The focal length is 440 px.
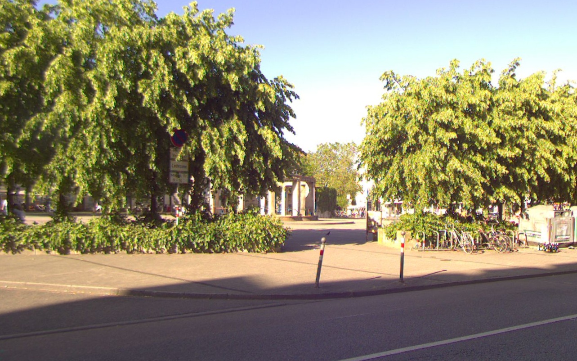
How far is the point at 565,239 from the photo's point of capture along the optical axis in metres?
16.2

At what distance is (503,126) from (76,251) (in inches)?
572

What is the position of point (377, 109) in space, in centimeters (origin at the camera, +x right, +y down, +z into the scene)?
(352, -266, 1718)

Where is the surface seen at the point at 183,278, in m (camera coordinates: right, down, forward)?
(-2.11, 1.93, 9.30)

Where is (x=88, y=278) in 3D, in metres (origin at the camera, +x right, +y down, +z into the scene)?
(-3.93, 1.88, 9.28)

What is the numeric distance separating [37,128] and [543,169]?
713 inches

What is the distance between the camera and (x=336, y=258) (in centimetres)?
1232

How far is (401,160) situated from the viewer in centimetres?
1593

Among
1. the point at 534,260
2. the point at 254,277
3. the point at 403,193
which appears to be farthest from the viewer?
the point at 403,193

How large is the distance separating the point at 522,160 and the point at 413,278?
10318 mm

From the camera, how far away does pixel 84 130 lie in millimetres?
12242

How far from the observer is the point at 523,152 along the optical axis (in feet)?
54.2

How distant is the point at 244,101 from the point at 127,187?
4.41 metres

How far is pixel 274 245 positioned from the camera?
47.6 ft

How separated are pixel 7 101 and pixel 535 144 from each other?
17307mm

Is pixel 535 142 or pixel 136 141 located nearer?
pixel 136 141

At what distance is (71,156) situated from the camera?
42.8 feet

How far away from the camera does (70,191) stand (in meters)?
13.7

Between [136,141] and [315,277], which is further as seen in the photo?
[136,141]

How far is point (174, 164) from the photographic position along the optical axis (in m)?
14.0

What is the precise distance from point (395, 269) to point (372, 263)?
932 mm

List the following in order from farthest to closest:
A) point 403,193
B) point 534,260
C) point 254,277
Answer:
point 403,193
point 534,260
point 254,277

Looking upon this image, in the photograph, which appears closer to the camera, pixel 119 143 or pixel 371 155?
pixel 119 143
